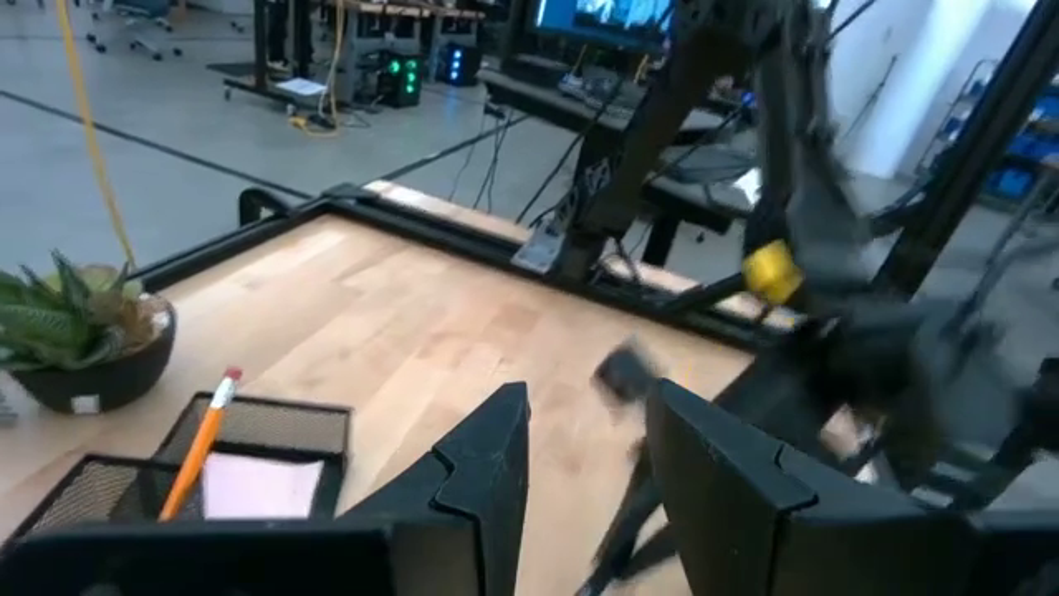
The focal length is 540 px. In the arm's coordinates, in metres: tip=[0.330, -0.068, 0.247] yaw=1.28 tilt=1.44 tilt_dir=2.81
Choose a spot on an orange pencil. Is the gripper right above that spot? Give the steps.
Orange pencil: pixel (192, 464)
Going straight down, the gripper lands: below the picture
Error right in the picture ≈ -0.135 m
Error up in the picture ≈ 0.097 m
Picture right, in the arm's axes = (cos(yaw), sin(yaw)) = (cos(1.28), sin(1.28)) = (0.287, 0.958)
Picture up, in the arm's axes = (-sin(yaw), cos(yaw)) = (-0.958, 0.287)
Move = error right × picture right + error up × picture up = -0.135 × (0.287, 0.958) + 0.097 × (-0.958, 0.287) = (-0.132, -0.101) m
Goal = tip + move = (0.330, -0.068) + (-0.132, -0.101) = (0.198, -0.169) m
Distance to move = √((-0.132)² + (-0.101)²) = 0.166 m
Lined up (within 0.02 m)? 0.166 ≥ 0.02, so no
